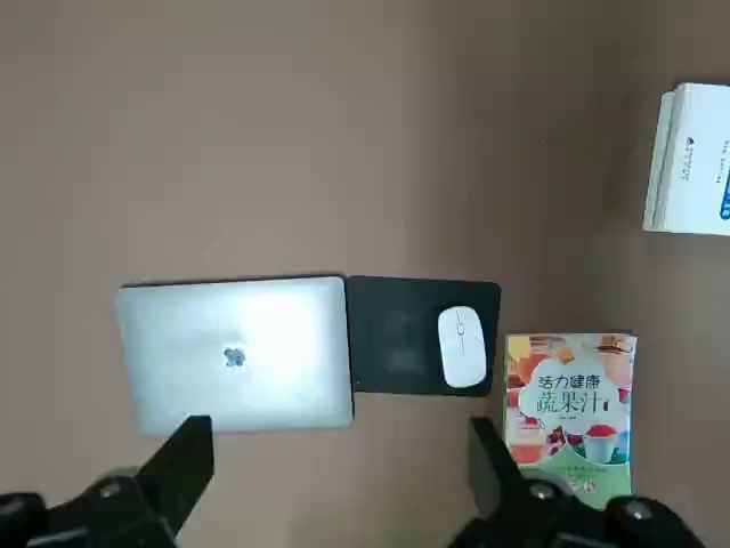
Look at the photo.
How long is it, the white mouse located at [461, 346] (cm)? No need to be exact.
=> 11 centimetres
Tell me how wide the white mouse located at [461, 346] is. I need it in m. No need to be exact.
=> 0.06 metres
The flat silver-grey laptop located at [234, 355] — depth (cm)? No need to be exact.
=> 60 centimetres
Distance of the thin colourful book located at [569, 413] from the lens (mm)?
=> 607 millimetres
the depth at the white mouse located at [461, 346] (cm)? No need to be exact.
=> 58 centimetres
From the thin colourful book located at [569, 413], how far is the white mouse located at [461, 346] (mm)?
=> 186 millimetres
